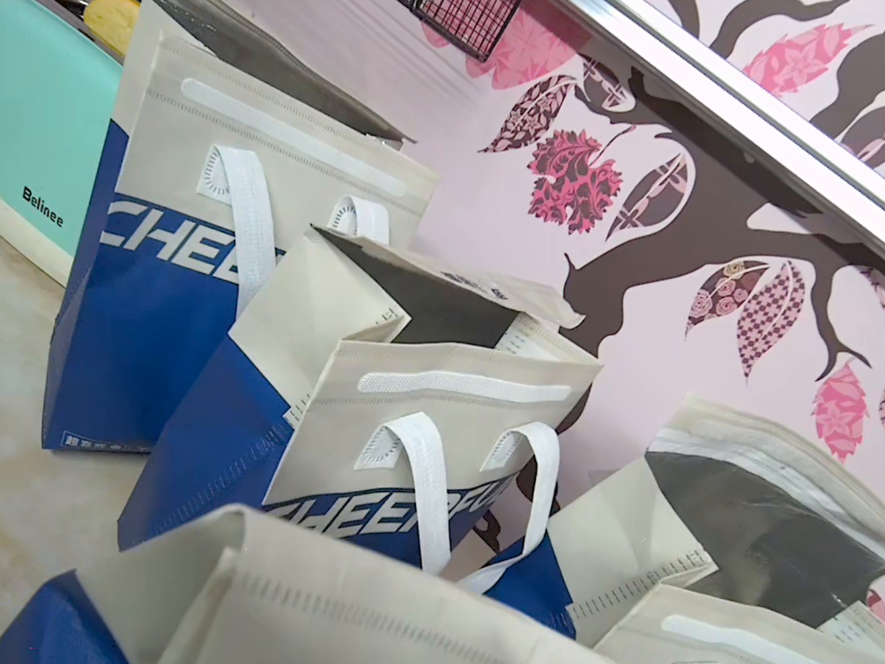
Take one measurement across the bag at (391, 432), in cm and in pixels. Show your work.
Real size ≈ 19.5 cm
Opposite edges: (198, 380), (555, 477)
Size in pixels = √((555 - 198)² + (477 - 380)²) = 370 px
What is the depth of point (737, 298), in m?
0.499
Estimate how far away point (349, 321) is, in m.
0.265
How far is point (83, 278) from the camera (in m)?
0.344
